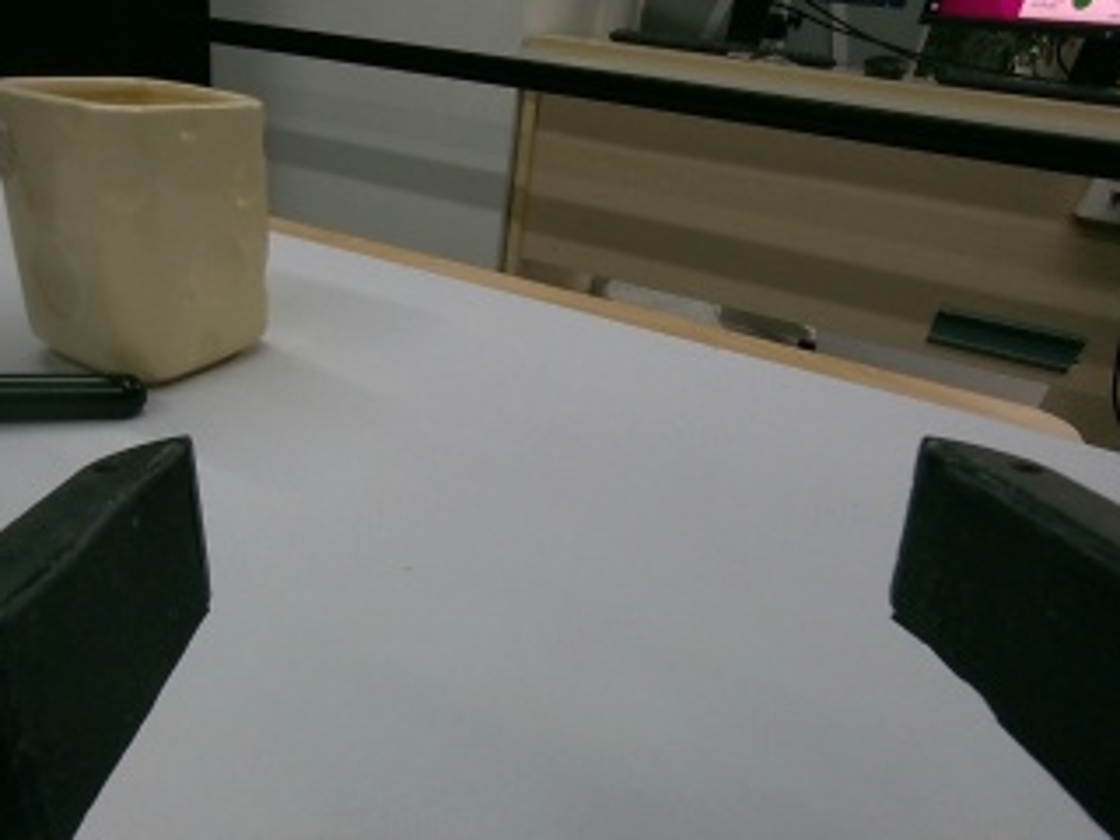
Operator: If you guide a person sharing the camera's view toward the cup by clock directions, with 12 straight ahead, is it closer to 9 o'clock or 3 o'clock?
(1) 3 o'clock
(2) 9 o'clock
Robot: (2) 9 o'clock
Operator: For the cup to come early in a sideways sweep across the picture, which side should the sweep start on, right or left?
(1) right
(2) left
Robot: (2) left
